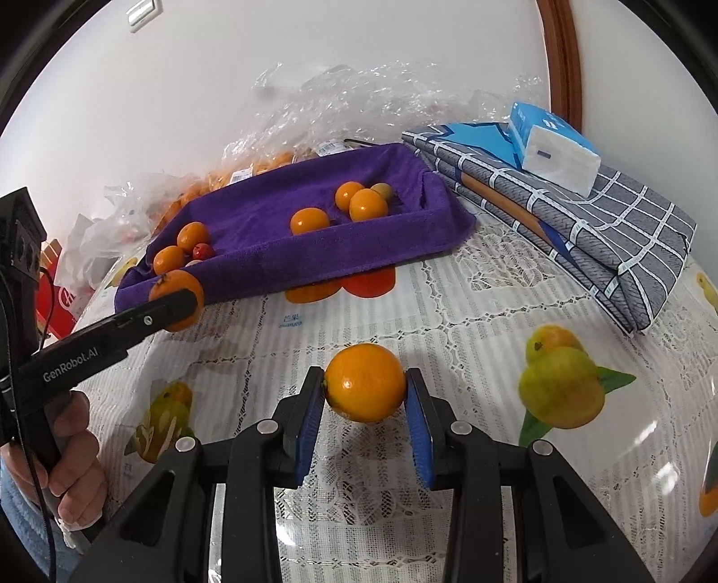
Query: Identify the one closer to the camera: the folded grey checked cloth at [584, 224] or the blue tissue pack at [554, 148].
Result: folded grey checked cloth
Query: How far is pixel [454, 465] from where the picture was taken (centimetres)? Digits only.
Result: 6.7
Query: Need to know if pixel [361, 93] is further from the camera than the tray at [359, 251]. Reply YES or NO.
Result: YES
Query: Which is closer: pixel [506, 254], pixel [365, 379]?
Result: pixel [365, 379]
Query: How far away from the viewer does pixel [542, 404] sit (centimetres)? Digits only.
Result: 10.9
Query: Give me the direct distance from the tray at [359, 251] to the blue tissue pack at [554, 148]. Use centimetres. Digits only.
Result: 22.7
